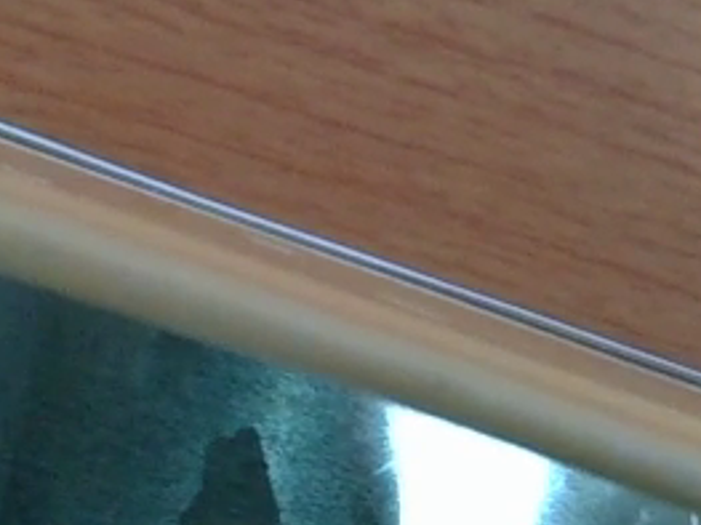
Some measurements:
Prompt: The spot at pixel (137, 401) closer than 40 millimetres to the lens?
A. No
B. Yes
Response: A

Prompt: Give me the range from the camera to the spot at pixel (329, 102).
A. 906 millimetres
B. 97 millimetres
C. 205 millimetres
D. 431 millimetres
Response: B

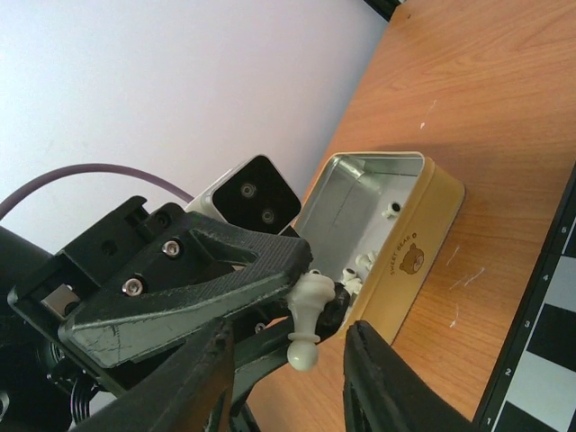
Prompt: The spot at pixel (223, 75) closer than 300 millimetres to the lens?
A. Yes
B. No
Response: B

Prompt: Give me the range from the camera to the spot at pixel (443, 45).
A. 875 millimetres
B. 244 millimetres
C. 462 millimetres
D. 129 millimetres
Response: C

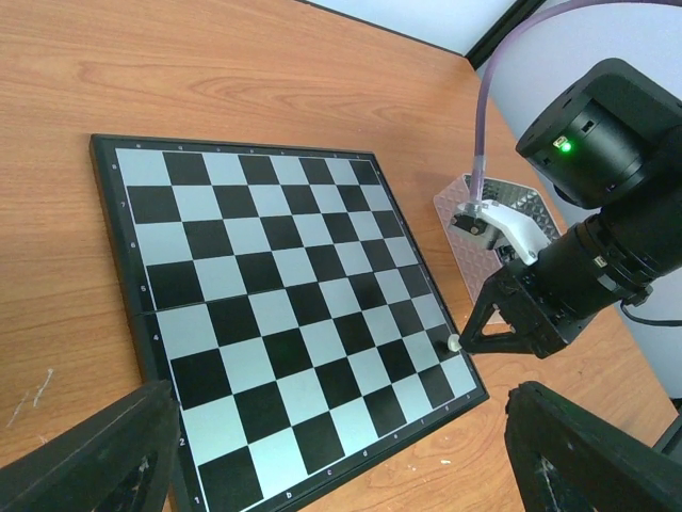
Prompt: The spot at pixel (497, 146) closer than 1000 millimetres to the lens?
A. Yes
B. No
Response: A

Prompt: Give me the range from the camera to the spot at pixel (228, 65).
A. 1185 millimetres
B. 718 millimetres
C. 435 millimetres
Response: C

